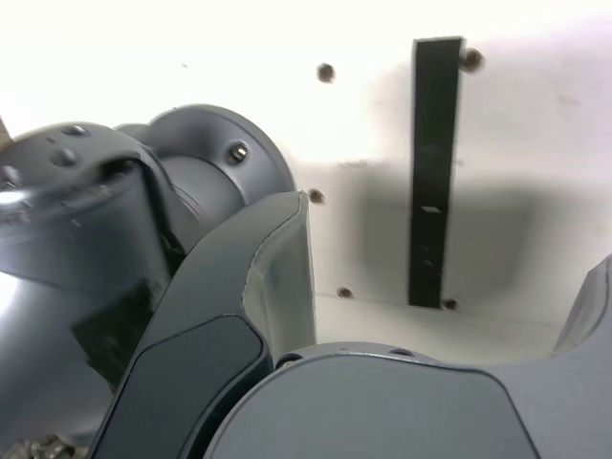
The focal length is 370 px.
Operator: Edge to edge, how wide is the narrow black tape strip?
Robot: 18 millimetres
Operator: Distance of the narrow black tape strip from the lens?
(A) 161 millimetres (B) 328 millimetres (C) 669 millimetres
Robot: (A)
